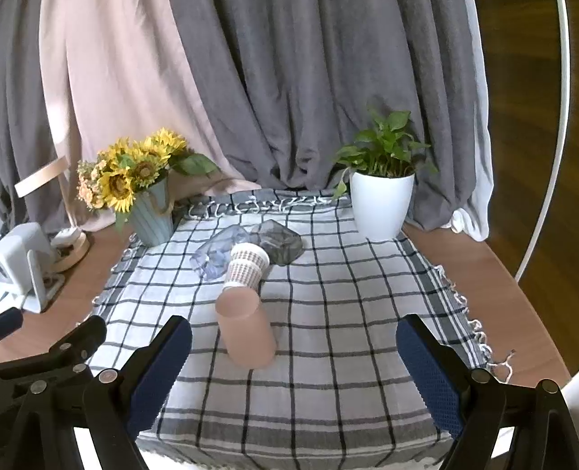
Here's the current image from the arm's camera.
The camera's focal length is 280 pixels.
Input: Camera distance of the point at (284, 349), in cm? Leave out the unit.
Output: 38.0
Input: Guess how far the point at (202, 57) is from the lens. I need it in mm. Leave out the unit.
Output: 544
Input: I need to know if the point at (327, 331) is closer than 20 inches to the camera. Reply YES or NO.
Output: YES
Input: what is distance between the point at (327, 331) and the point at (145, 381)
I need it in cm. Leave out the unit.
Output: 36.0
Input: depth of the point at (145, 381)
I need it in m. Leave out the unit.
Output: 0.072
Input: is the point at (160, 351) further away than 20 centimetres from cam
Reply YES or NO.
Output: NO
